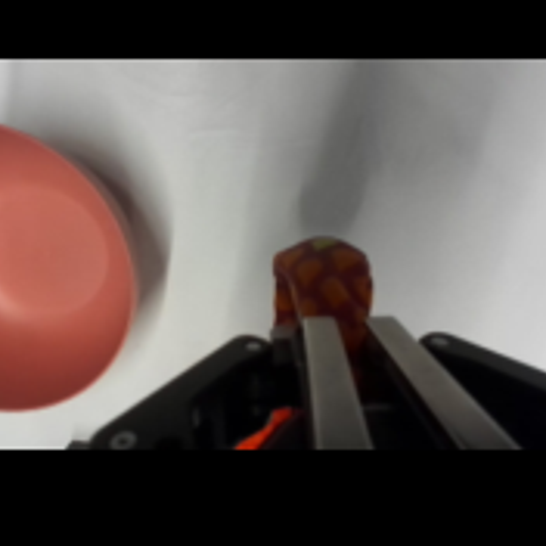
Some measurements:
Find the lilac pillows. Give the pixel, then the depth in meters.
The camera can't see the lilac pillows from here.
Using depth, how far is point (x=513, y=172) from point (x=429, y=156)? Reply in plain English.
They're about 0.054 metres apart.
